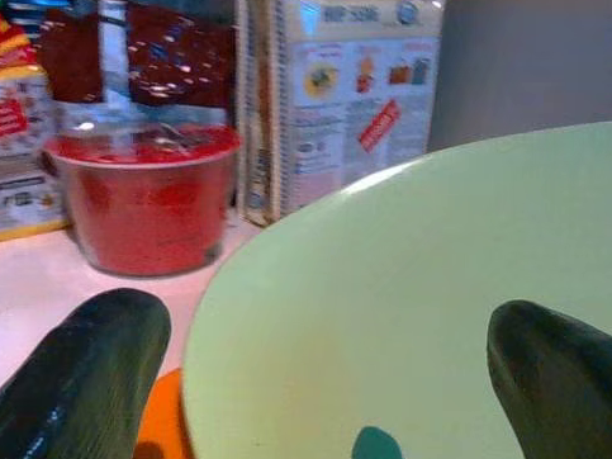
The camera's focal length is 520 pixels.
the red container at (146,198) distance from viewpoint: 32cm
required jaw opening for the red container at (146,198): 11cm
